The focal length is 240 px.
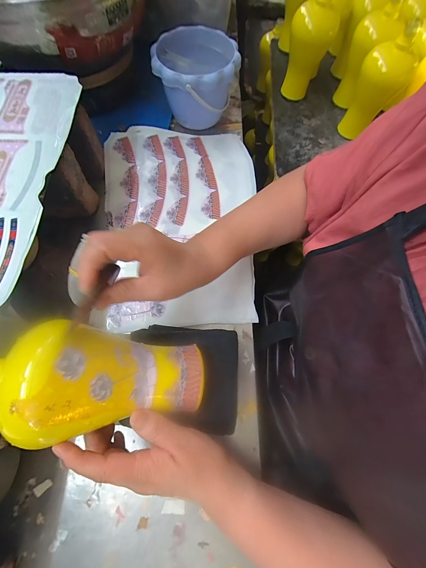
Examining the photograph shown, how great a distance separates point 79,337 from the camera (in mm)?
207

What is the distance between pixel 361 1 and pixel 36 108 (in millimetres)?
825

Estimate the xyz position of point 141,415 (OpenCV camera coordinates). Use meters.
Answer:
(-0.067, 0.122, 0.224)

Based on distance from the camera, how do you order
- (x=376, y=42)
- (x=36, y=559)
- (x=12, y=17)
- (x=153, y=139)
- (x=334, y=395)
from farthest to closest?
1. (x=376, y=42)
2. (x=153, y=139)
3. (x=12, y=17)
4. (x=36, y=559)
5. (x=334, y=395)

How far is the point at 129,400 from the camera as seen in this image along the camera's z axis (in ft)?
0.711

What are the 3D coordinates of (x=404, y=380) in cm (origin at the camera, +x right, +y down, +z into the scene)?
(13.6, 6.8, 17.1)

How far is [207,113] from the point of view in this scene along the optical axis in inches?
18.35

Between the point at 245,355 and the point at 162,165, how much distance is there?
38.5cm

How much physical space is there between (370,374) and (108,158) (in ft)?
1.742

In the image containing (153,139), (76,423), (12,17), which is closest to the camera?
(76,423)

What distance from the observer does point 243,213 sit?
30.3 centimetres

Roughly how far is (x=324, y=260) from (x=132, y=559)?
402 millimetres

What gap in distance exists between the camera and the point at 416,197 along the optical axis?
0.184m

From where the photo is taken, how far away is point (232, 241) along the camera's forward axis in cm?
27.5

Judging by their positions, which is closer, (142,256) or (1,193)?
(142,256)

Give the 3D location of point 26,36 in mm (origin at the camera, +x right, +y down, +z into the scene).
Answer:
(-266, -354, 345)

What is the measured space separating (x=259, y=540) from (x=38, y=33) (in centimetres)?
66.3

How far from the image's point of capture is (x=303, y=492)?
0.295m

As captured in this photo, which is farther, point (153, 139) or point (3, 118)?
point (153, 139)

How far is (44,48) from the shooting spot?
1.174 ft

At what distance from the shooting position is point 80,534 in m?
0.287

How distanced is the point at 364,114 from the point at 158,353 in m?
0.753

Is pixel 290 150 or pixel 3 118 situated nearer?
pixel 3 118
